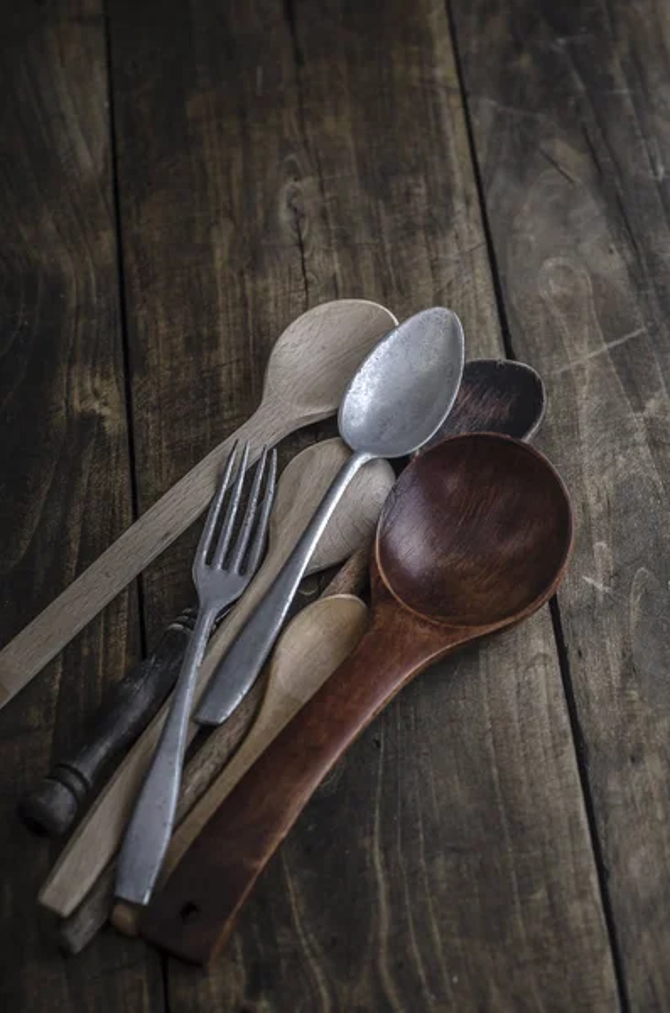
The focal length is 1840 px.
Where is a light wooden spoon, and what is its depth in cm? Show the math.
Pixel: (282, 541)
Endpoints: (46, 905), (373, 463)
Size in the image = sqrt((373 - 46)**2 + (905 - 463)**2) = 550 px
Actual size ~ 20.8 cm
Depth = focal length * actual size / size in the image = 1840 * 20.8 / 550 = 69.6 cm
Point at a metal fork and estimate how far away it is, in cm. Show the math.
Pixel: (174, 728)
Endpoints: (130, 900), (265, 451)
Size in the image = sqrt((265 - 130)**2 + (900 - 451)**2) = 469 px
Actual size ~ 16.1 cm
Depth = focal length * actual size / size in the image = 1840 * 16.1 / 469 = 63.2 cm
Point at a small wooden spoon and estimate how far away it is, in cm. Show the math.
Pixel: (471, 411)
Endpoints: (71, 947), (522, 365)
Size in the image = sqrt((522 - 71)**2 + (947 - 365)**2) = 736 px
Actual size ~ 29.2 cm
Depth = focal length * actual size / size in the image = 1840 * 29.2 / 736 = 73.0 cm
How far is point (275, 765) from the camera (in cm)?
62.8
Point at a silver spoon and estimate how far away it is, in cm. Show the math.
Pixel: (372, 433)
Endpoints: (203, 723), (449, 311)
Size in the image = sqrt((449 - 203)**2 + (723 - 311)**2) = 480 px
Actual size ~ 18.8 cm
Depth = focal length * actual size / size in the image = 1840 * 18.8 / 480 = 72.1 cm
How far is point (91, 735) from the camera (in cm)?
64.9
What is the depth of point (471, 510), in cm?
69.1
